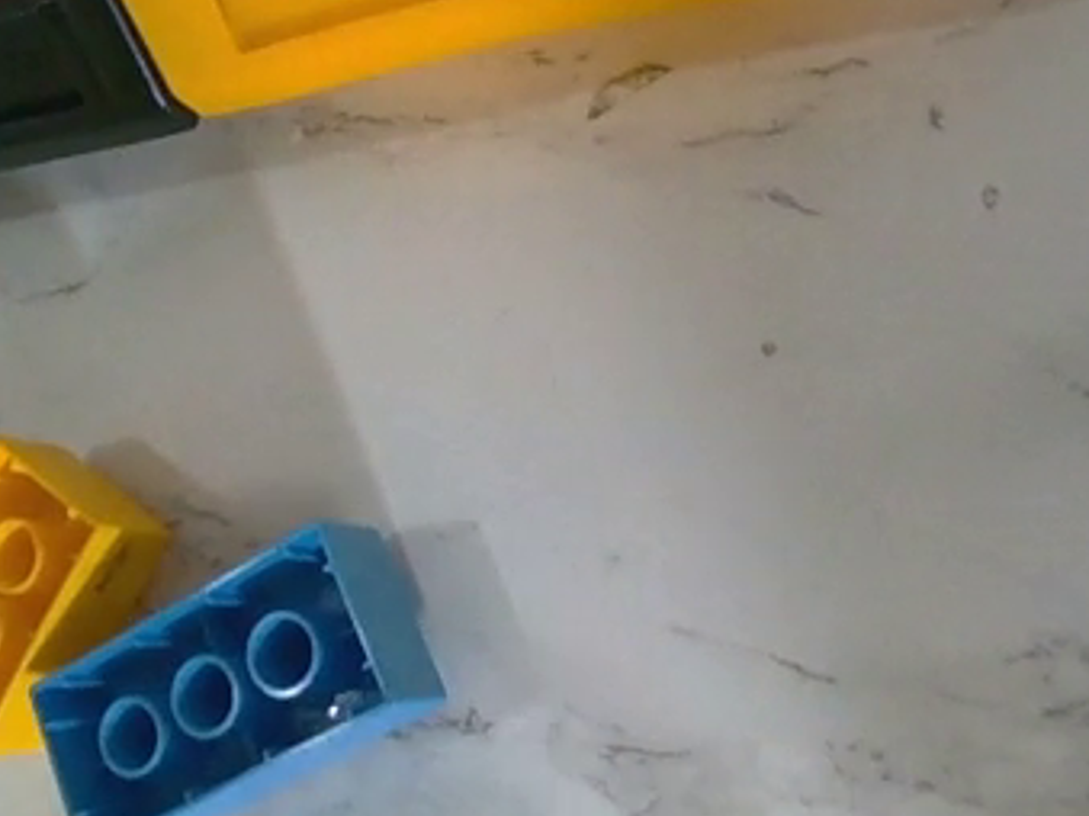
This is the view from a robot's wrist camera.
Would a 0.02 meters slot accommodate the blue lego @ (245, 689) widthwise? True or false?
False.
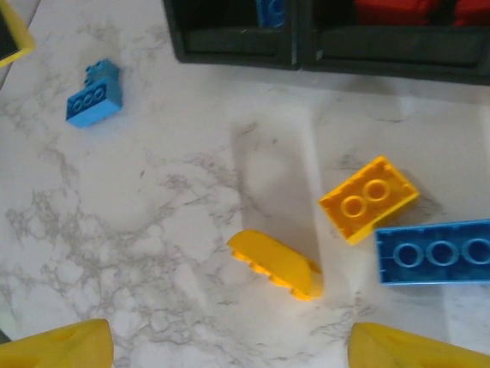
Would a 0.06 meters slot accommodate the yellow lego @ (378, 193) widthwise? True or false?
True.
